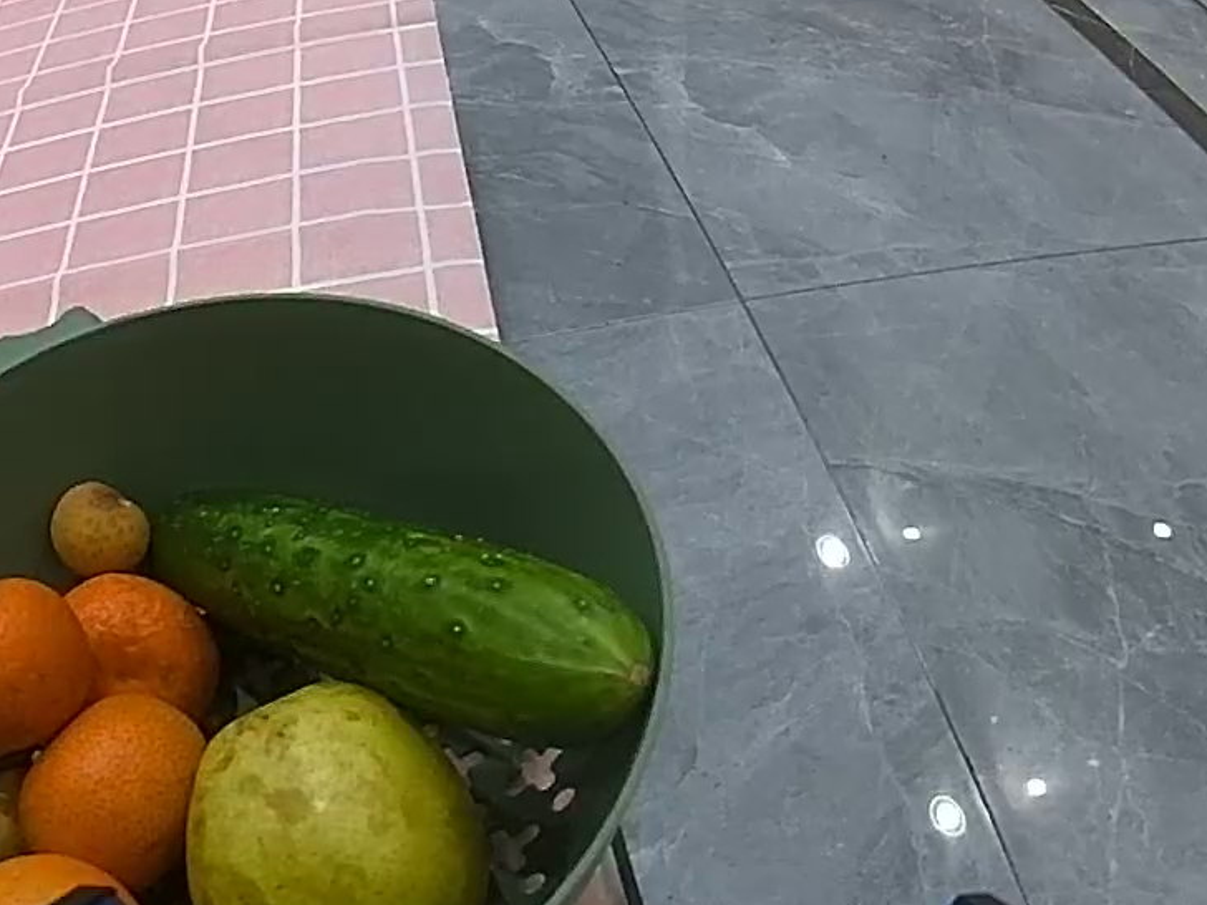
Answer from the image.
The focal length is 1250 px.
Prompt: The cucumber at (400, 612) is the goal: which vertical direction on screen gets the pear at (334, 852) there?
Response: up

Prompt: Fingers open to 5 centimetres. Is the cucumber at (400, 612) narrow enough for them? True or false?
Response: true

